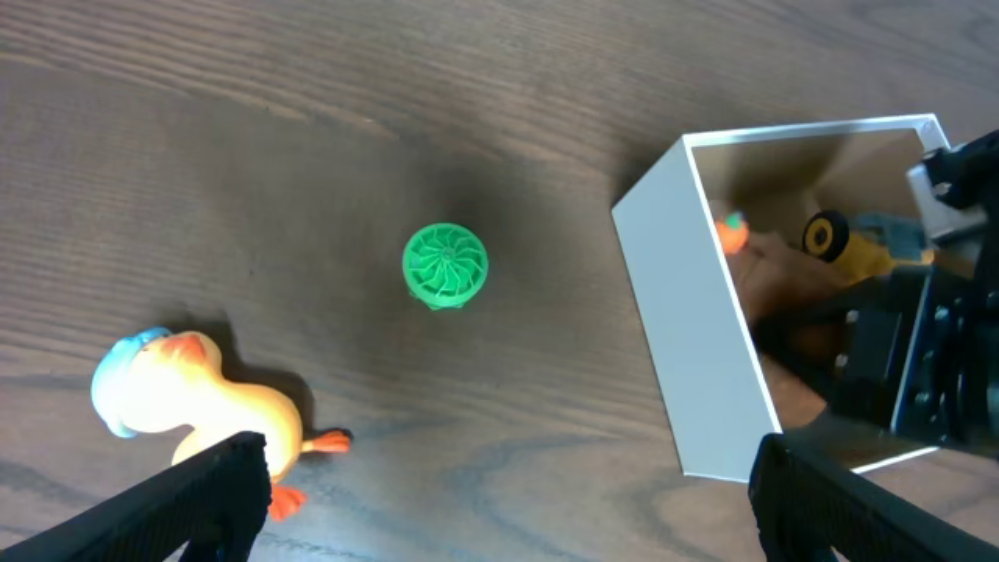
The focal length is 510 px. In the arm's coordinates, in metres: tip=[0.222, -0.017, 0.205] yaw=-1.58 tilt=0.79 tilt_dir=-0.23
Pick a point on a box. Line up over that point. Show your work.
Box: pixel (792, 170)
Where the gripper would land: (423, 449)
Offset right in the picture ≈ 0.231 m
Offset up in the picture ≈ 0.178 m
Picture right, in the arm's axes = (cos(yaw), sin(yaw)) = (cos(-1.58), sin(-1.58)) = (-0.009, -1.000)
Picture up, in the arm's axes = (-sin(yaw), cos(yaw)) = (1.000, -0.009)
Move = offset right × picture right + offset up × picture up = 0.231 × (-0.009, -1.000) + 0.178 × (1.000, -0.009) = (0.176, -0.233) m
Target = tip + move = (0.222, -0.017) + (0.176, -0.233) = (0.398, -0.250) m
Length of the move = √(0.176² + (-0.233)²) = 0.292 m
Lined up before moving (within 0.02 m)? 0.292 ≥ 0.02, so no
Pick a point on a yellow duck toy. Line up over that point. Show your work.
Yellow duck toy: pixel (161, 389)
Where the gripper would land: (423, 449)
Offset right in the picture ≈ -0.129 m
Offset up in the picture ≈ 0.027 m
Picture right, in the arm's axes = (cos(yaw), sin(yaw)) = (cos(-1.58), sin(-1.58)) = (-0.009, -1.000)
Picture up, in the arm's axes = (-sin(yaw), cos(yaw)) = (1.000, -0.009)
Move = offset right × picture right + offset up × picture up = -0.129 × (-0.009, -1.000) + 0.027 × (1.000, -0.009) = (0.028, 0.129) m
Target = tip + move = (0.222, -0.017) + (0.028, 0.129) = (0.250, 0.112) m
Length of the move = √(0.028² + 0.129²) = 0.132 m
Lined up before moving (within 0.02 m)? 0.132 ≥ 0.02, so no
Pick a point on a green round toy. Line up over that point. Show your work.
Green round toy: pixel (445, 263)
Where the gripper would land: (423, 449)
Offset right in the picture ≈ 0.005 m
Offset up in the picture ≈ 0.105 m
Picture right, in the arm's axes = (cos(yaw), sin(yaw)) = (cos(-1.58), sin(-1.58)) = (-0.009, -1.000)
Picture up, in the arm's axes = (-sin(yaw), cos(yaw)) = (1.000, -0.009)
Move = offset right × picture right + offset up × picture up = 0.005 × (-0.009, -1.000) + 0.105 × (1.000, -0.009) = (0.105, -0.006) m
Target = tip + move = (0.222, -0.017) + (0.105, -0.006) = (0.327, -0.023) m
Length of the move = √(0.105² + (-0.006)²) = 0.105 m
Lined up before moving (within 0.02 m)? 0.105 ≥ 0.02, so no
